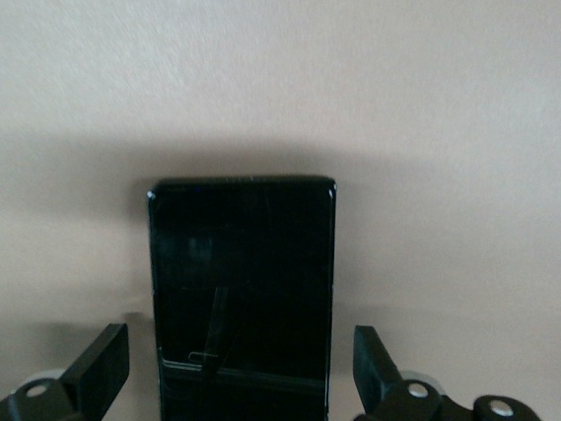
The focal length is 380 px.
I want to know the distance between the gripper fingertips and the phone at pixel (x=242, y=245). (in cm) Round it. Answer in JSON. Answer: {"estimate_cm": 5}
